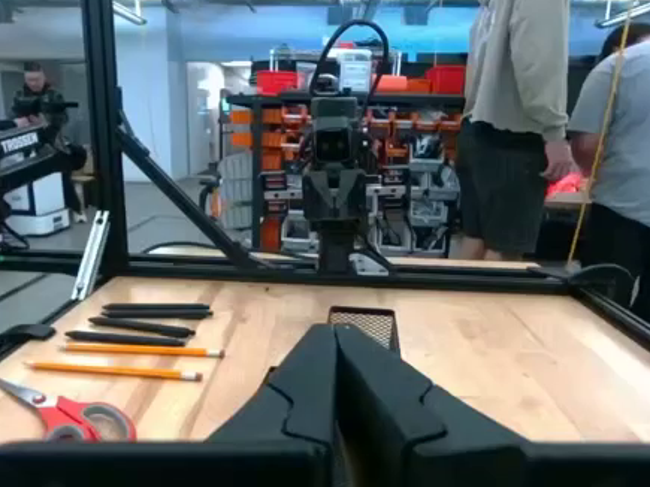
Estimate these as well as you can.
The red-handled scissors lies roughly 36.5 cm from the fingertips.
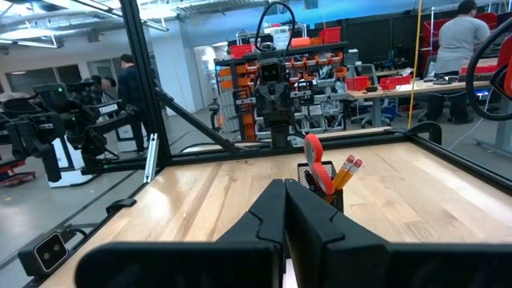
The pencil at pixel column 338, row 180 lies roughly 19.3 cm from the fingertips.
